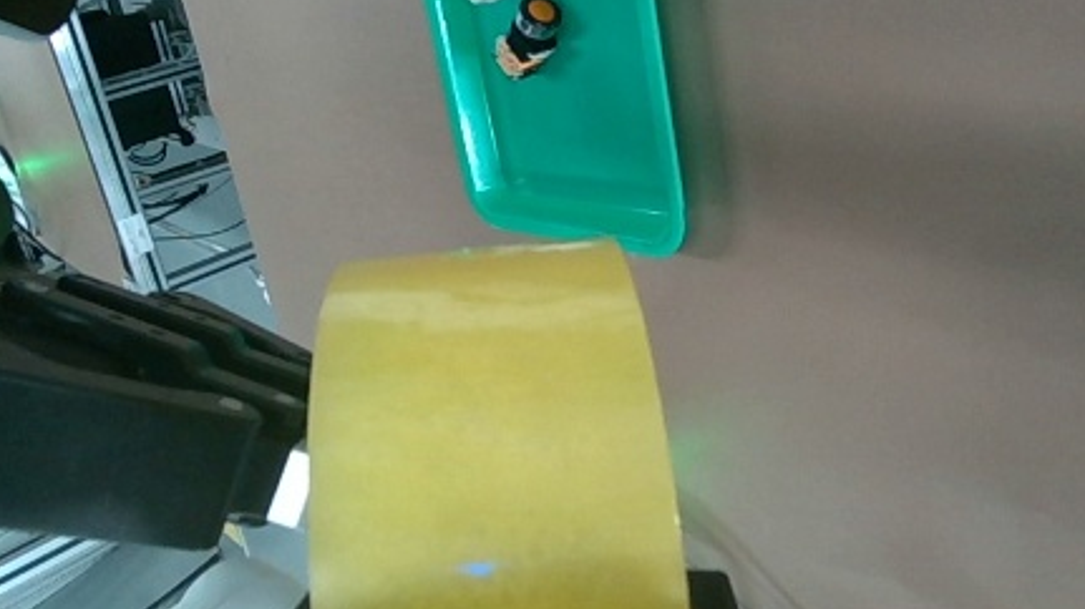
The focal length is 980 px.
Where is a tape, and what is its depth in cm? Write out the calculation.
Position in the image: (494, 517)
Edge pixels: (310, 585), (680, 544)
Size in pixels = √((680 - 310)² + (585 - 544)²) = 372 px
Actual size ≈ 4.8 cm
Depth = focal length · actual size / size in pixels = 980 · 4.8 / 372 = 12.6 cm
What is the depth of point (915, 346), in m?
0.66
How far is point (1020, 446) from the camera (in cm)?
62.5
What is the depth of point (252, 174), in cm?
133.1
